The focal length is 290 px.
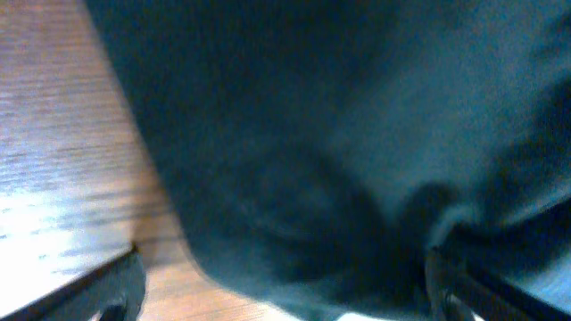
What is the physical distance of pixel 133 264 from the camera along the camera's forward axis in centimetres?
8.8

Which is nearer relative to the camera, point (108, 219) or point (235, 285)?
point (108, 219)

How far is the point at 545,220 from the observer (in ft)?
0.407

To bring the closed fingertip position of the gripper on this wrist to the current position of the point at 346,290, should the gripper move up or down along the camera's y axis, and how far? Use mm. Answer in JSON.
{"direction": "down", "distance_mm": 20}

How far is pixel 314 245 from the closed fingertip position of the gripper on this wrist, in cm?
1.9

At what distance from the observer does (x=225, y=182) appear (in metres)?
0.093

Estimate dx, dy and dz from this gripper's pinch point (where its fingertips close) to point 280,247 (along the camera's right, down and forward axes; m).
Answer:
(-0.001, -0.002, 0.013)

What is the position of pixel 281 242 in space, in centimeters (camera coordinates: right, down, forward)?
(-0.2, 3.0, 10.7)

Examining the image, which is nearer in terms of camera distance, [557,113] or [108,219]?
[108,219]

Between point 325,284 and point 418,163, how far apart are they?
60 mm

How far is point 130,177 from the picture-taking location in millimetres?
85

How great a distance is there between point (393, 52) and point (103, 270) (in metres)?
0.103

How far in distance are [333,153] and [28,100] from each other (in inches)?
3.33

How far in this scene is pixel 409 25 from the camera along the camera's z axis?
0.279 feet

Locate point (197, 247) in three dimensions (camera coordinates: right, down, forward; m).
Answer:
(-0.031, 0.030, 0.101)

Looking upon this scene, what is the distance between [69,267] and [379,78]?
116 mm

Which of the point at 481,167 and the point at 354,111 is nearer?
the point at 354,111

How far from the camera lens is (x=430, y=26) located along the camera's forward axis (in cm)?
8.7

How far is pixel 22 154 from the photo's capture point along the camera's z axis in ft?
0.245

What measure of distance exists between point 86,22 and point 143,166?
0.038 m

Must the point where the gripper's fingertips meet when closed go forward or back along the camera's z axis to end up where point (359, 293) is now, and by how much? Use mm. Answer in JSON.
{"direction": "forward", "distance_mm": 25}

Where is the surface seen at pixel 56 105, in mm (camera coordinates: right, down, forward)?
(-58, -14, 72)

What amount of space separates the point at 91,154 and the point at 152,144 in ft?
0.053

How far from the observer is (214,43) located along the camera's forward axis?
0.076 metres

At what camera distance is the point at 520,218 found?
12.3 centimetres
